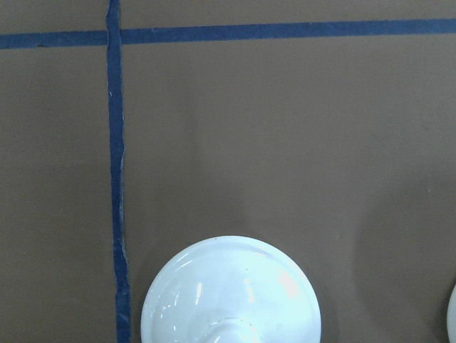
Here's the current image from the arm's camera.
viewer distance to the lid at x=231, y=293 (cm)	19
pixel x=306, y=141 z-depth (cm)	21
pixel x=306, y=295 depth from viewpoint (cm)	20
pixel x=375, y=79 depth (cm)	21
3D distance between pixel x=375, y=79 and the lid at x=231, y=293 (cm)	16
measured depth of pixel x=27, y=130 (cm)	21
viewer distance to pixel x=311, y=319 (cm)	20
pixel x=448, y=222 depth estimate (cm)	21
